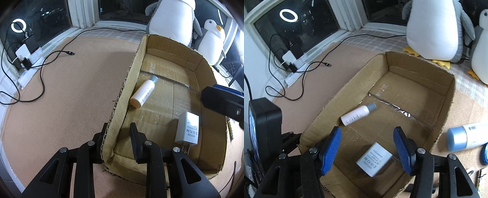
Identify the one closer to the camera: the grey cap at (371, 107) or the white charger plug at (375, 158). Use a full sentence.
When the grey cap at (371, 107) and the white charger plug at (375, 158) are compared by distance to the camera, the closer is the white charger plug.

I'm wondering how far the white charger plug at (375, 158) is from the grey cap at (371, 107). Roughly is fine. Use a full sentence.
A straight line from the grey cap at (371, 107) to the white charger plug at (375, 158) would be 0.10 m long.

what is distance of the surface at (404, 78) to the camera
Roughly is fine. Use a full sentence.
The surface at (404, 78) appears at a camera distance of 0.25 m.

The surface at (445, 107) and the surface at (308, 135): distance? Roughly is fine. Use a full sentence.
Taking depth into account, the surface at (445, 107) and the surface at (308, 135) are 0.24 m apart.

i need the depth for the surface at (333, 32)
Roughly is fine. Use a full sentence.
The surface at (333, 32) lies at roughly 0.51 m from the camera.

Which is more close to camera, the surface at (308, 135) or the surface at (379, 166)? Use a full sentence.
Depth-wise, of the surface at (308, 135) and the surface at (379, 166), the nearer is the surface at (379, 166).

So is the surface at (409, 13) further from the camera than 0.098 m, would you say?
Yep.

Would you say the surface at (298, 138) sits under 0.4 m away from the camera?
Yep.

